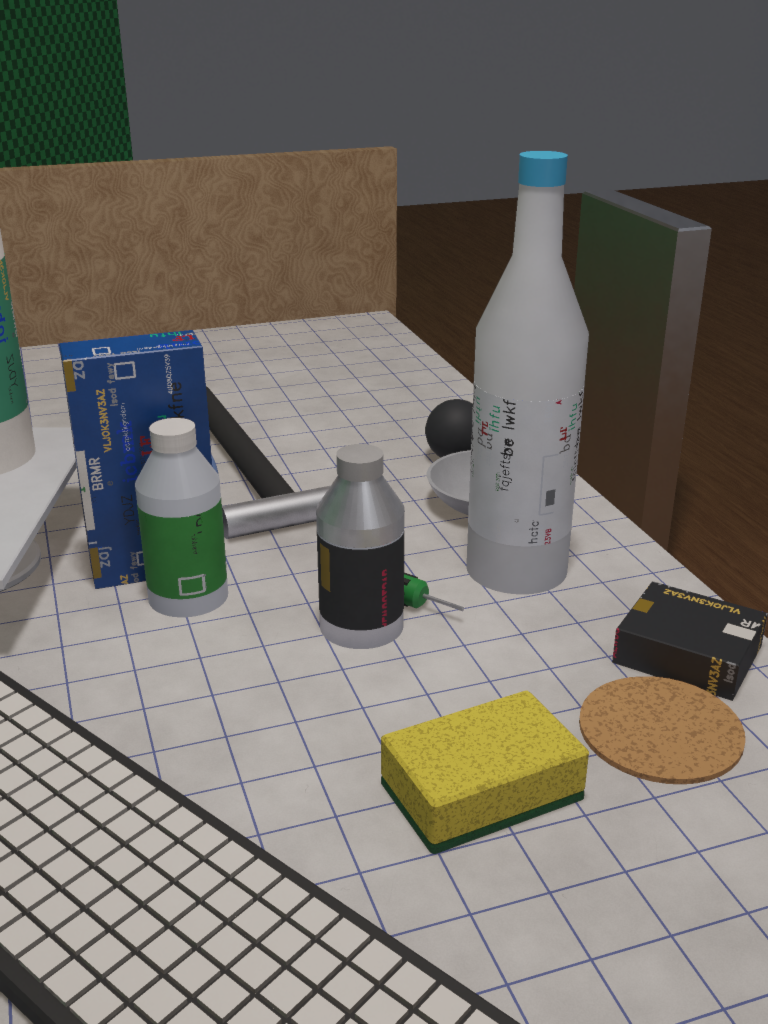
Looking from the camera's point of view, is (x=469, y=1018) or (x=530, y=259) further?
(x=530, y=259)

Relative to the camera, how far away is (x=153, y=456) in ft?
2.390

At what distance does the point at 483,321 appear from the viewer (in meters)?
0.730

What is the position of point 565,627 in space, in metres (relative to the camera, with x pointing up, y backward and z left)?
(-0.080, -0.753, -0.125)

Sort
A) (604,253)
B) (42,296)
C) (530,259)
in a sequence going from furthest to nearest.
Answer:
1. (604,253)
2. (42,296)
3. (530,259)

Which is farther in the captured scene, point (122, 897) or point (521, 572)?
point (521, 572)

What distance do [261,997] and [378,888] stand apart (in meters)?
0.092

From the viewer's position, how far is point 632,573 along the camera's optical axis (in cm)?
81.7

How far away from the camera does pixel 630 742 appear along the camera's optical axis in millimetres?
638

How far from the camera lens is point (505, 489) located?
756 mm

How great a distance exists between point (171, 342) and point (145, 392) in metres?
0.039

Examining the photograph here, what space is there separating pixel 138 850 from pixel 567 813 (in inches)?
8.94

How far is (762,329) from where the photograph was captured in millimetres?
3661

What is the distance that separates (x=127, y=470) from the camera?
763mm

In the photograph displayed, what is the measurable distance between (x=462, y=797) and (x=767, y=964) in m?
0.160

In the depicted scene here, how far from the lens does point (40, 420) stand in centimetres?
108.1

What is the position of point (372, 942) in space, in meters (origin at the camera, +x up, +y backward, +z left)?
(-0.195, -0.494, 0.005)
